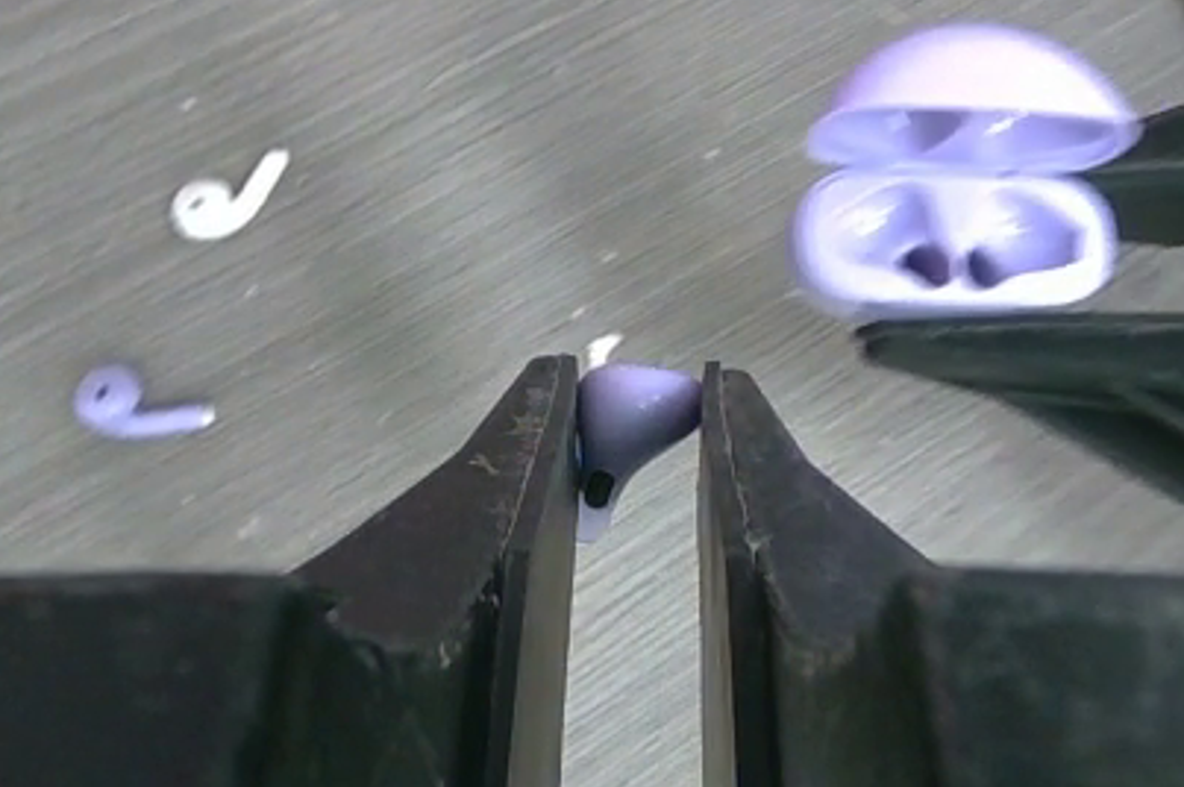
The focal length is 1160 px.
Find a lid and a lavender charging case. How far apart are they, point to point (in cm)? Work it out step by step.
Lid: at (959, 98), depth: about 15.7 cm
Lavender charging case: at (953, 209), depth: about 16.9 cm
Offset in the image plane: about 1.5 cm
Depth offset = 16.9 - 15.7 = 1.2 cm
Total distance = sqrt(offset in the image plane^2 + depth offset^2) = sqrt(1.5^2 + 1.2^2) = 1.9 cm
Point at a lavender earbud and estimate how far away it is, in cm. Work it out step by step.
Pixel: (110, 392)
Edges: (78, 385), (185, 434)
Size in pixels = sqrt((185 - 78)^2 + (434 - 385)^2) = 118 px
Actual size: about 2.8 cm
Distance from the camera = focal length * actual size / size in pixels = 1160 * 2.8 / 118 = 27.5 cm
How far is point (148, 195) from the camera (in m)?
0.302
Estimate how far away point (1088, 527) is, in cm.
36.4
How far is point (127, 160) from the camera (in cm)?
30.1
